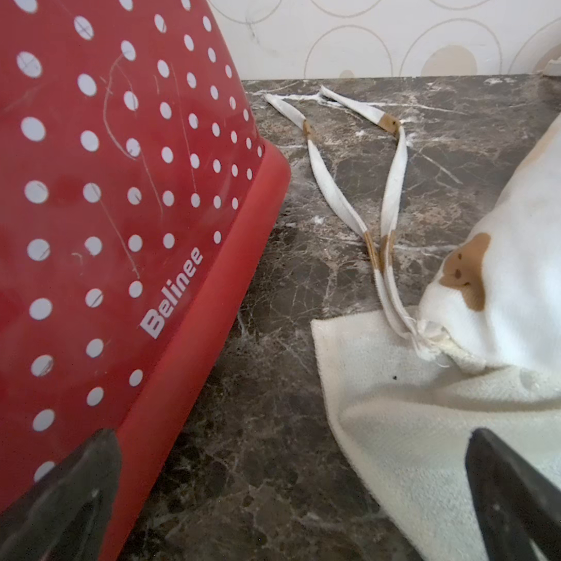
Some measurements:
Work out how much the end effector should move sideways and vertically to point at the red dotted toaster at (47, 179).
left: 2.9 inches, then up: 2.3 inches
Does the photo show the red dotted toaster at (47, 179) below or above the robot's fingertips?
above
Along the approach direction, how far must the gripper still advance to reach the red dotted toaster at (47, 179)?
approx. 1.6 inches
